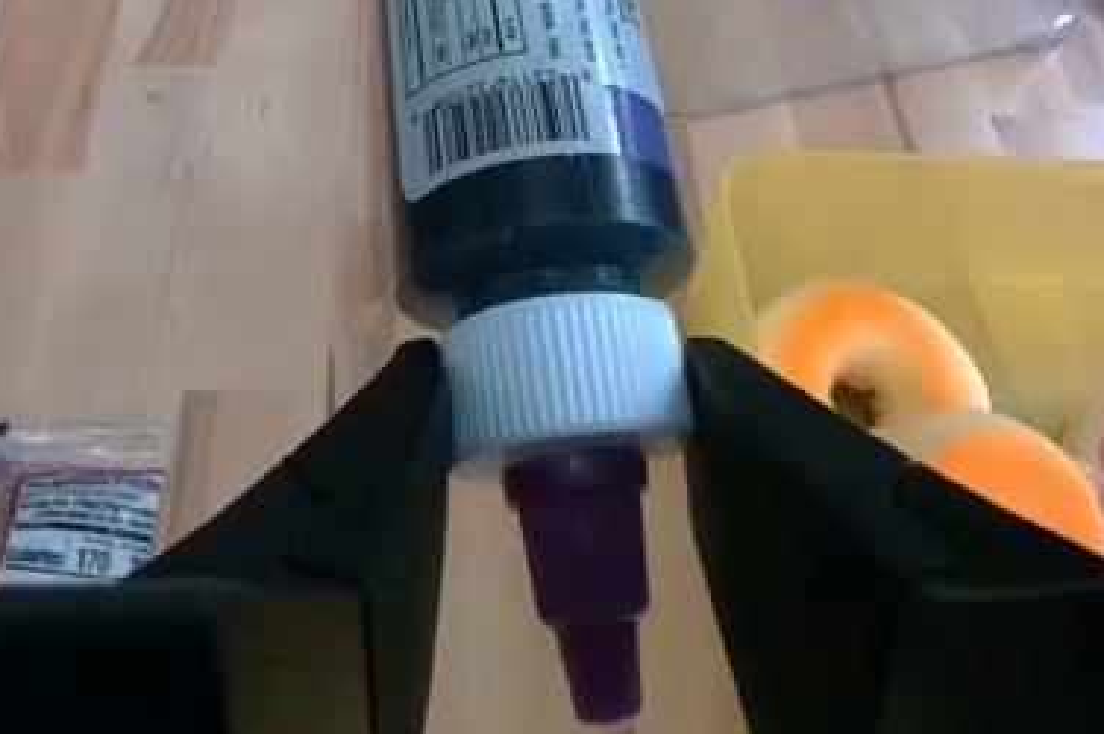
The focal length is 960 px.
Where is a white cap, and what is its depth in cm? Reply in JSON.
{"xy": [562, 362], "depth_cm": 9.1}
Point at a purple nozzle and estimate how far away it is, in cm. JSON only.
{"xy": [582, 562], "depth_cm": 9.2}
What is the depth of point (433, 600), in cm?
9.0
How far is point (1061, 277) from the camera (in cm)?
34.9
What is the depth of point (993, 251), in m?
0.333
